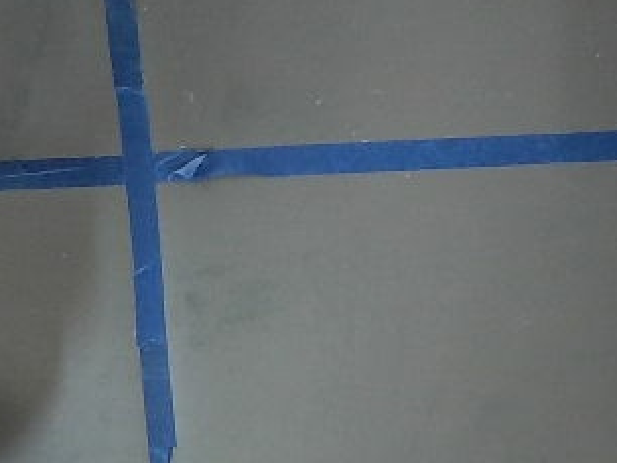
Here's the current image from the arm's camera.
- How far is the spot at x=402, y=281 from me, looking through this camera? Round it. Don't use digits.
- thirty-one centimetres
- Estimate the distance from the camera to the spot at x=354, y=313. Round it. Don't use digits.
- thirty-two centimetres
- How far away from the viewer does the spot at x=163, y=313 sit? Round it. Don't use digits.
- thirty-two centimetres
